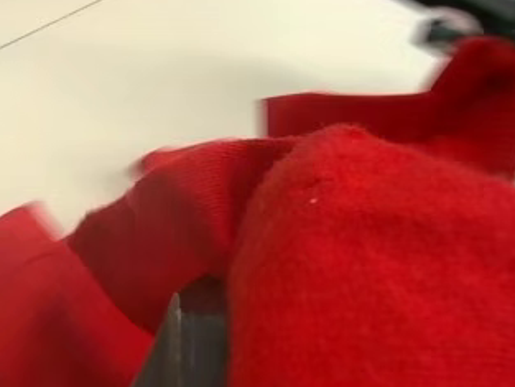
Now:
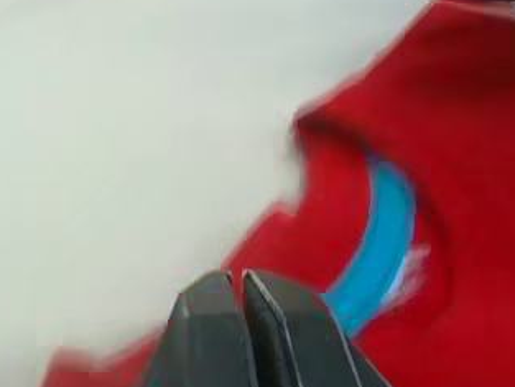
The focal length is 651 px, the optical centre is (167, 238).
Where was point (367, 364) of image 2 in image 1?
on the gripper
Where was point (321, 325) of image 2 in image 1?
on the gripper
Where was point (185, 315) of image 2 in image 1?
on the gripper
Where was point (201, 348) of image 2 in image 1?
on the gripper
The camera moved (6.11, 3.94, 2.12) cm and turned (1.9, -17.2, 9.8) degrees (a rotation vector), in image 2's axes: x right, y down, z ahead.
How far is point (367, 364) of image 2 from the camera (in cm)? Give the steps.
Match in image 1: it moves with the camera, so can't triangulate
Depth by eye ≈ 6.8 cm
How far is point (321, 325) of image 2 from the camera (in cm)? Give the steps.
Match in image 1: it moves with the camera, so can't triangulate
Depth by eye ≈ 7.2 cm
